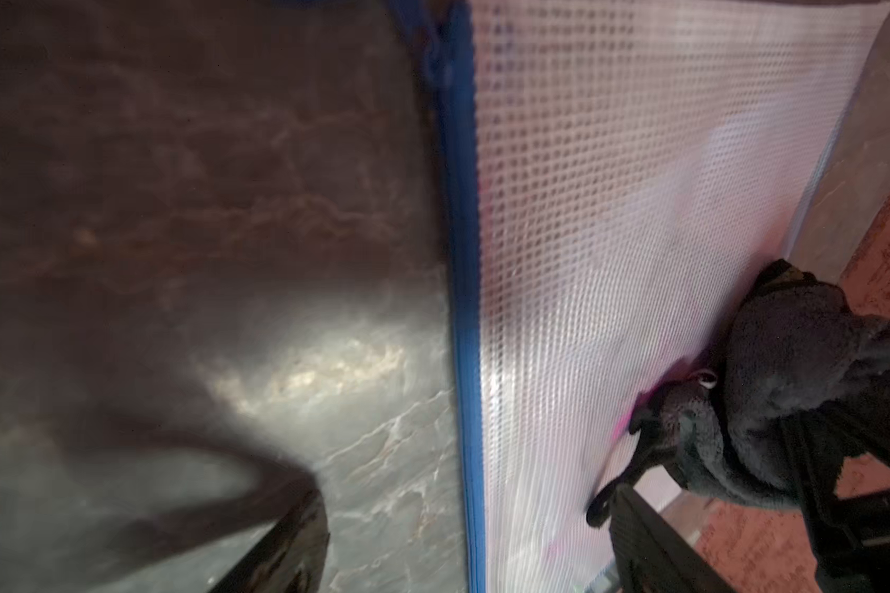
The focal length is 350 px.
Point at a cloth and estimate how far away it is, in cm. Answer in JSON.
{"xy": [811, 356], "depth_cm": 17.5}
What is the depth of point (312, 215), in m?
0.068
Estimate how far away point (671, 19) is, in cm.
9.5
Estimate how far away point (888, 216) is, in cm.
39.1
